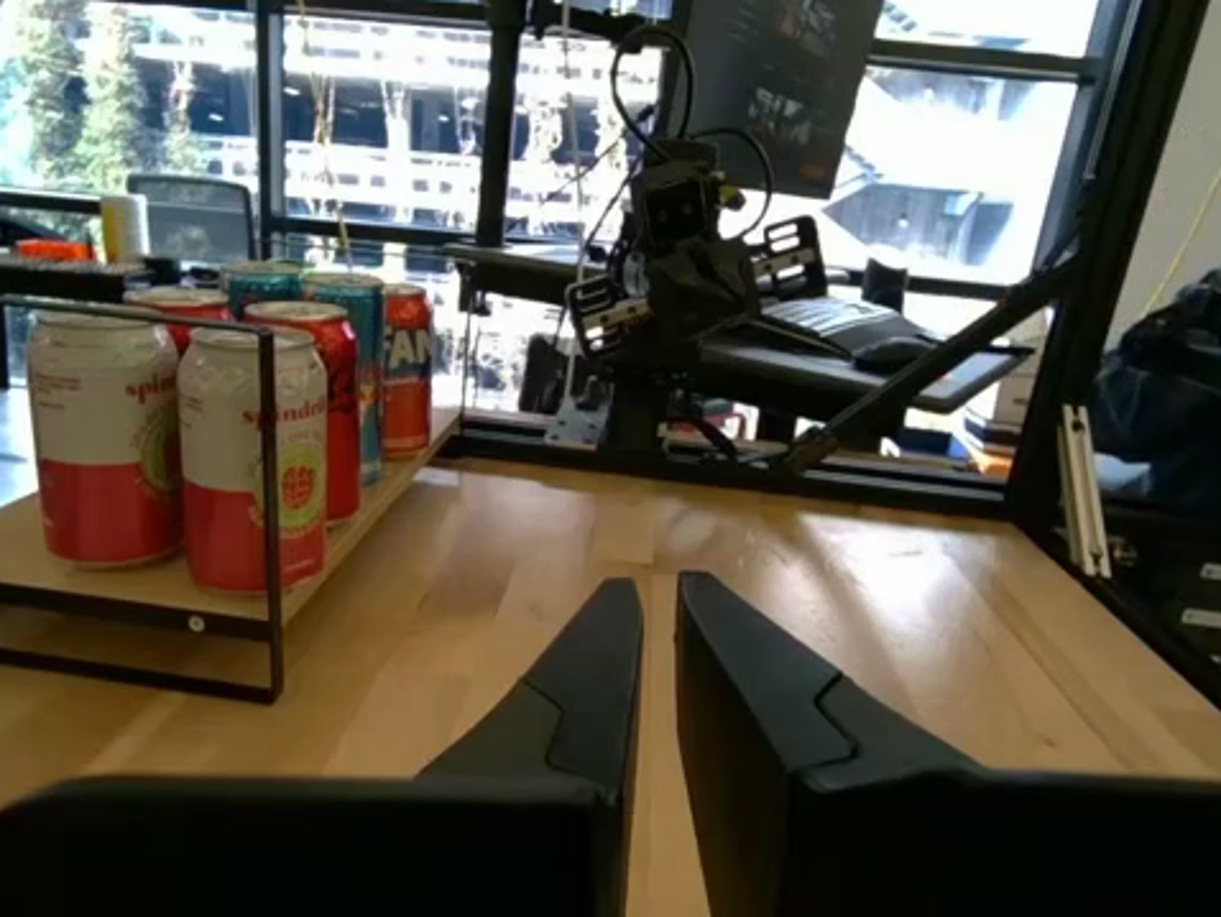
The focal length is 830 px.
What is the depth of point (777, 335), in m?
1.093
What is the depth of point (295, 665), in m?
0.426
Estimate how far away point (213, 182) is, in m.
2.945
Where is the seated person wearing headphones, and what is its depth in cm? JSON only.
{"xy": [1163, 427], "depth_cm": 79.0}
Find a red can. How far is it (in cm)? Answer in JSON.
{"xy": [409, 318], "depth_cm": 57.5}
